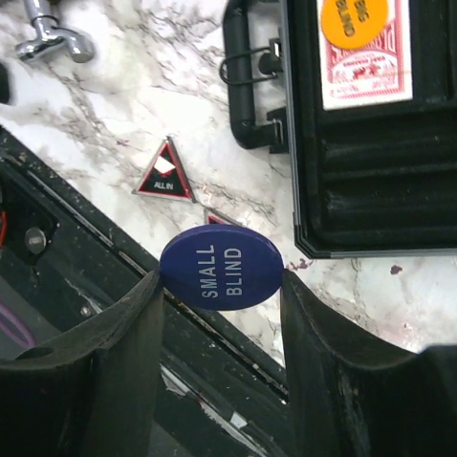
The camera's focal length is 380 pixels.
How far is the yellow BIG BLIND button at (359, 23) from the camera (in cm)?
27.9
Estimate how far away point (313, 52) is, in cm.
28.9
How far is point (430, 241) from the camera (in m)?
0.272
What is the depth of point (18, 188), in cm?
43.4
